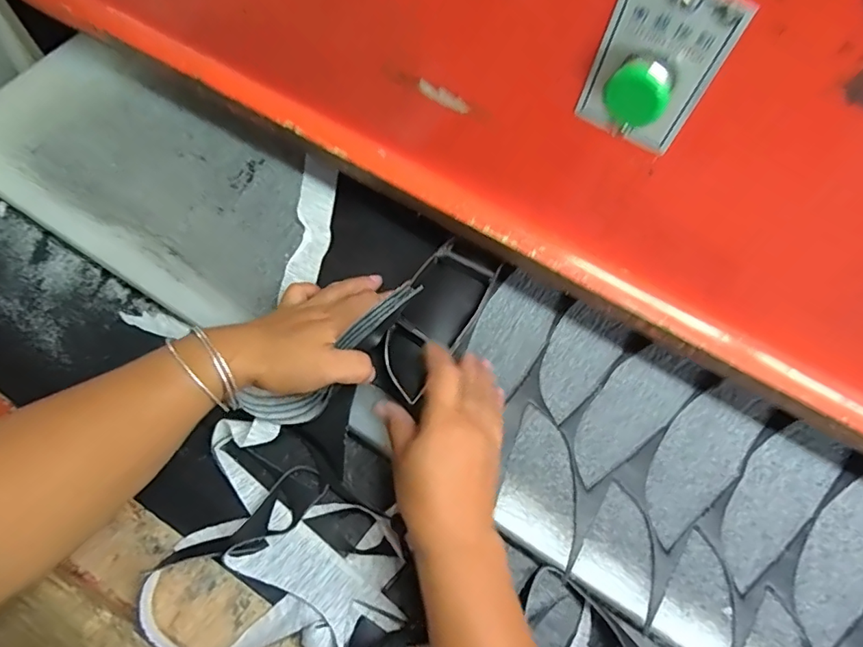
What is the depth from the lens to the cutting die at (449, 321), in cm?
45.4
